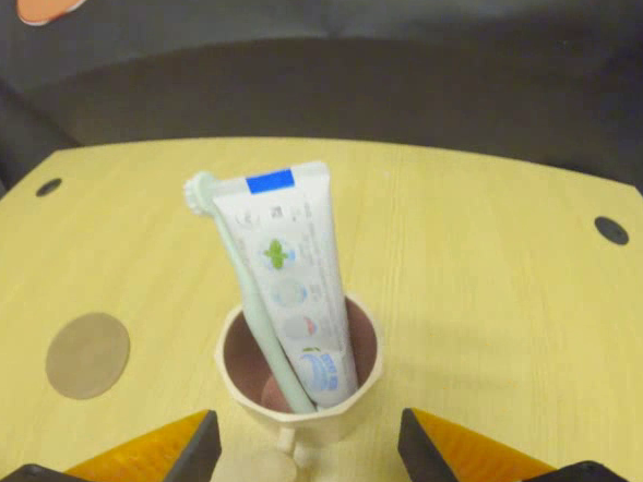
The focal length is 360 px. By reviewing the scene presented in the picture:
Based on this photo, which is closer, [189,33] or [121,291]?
[121,291]

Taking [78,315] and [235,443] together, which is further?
[78,315]

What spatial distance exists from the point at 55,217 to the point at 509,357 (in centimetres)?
57.1

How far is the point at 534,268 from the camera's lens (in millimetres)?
289

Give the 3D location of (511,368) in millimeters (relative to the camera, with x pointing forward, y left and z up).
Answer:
(221, -147, -106)

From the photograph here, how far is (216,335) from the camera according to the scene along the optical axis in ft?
0.843

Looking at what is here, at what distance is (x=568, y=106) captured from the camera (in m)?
0.314

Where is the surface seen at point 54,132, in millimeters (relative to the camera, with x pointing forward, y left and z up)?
(495, 509, 254)

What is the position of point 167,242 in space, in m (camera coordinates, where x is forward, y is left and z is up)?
(0.337, 0.159, 0.000)

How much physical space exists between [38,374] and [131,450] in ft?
0.793

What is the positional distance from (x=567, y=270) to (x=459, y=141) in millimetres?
226

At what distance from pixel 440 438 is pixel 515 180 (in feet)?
1.277

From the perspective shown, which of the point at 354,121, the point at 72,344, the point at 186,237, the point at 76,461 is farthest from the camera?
the point at 354,121

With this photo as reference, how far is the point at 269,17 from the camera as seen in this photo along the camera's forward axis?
32.9 centimetres

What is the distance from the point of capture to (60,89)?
414 millimetres

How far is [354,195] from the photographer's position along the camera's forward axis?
372 mm

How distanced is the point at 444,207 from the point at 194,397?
1.023 ft

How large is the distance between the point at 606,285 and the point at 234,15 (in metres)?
0.539

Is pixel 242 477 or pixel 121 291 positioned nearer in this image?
pixel 242 477

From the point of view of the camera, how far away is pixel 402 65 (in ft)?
1.131

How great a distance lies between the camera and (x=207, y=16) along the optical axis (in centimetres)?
33.7

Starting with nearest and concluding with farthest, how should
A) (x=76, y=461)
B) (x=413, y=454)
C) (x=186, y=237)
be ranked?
(x=413, y=454) < (x=76, y=461) < (x=186, y=237)

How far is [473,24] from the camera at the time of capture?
11.00 inches
